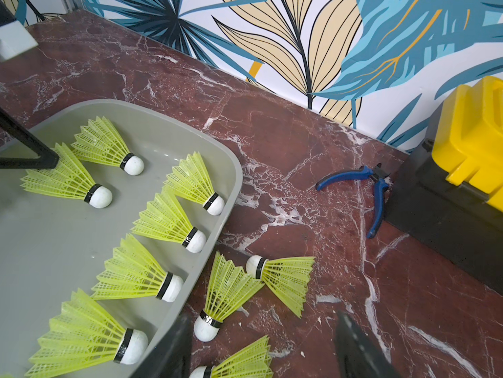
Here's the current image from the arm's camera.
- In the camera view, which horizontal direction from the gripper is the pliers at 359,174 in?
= right
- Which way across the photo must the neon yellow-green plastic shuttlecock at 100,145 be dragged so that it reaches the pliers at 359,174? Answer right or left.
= right
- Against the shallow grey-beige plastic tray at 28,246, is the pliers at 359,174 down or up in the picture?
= up
